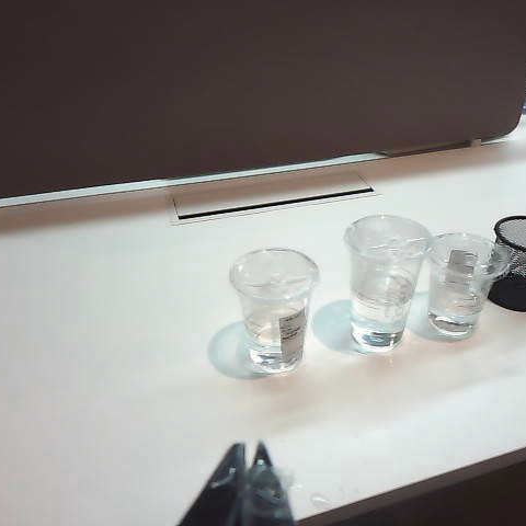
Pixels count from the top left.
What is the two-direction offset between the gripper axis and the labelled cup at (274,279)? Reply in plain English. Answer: Go 1.9 centimeters left and 18.8 centimeters down.
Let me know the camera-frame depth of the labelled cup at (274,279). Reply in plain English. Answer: Its depth is about 52.1 centimeters.
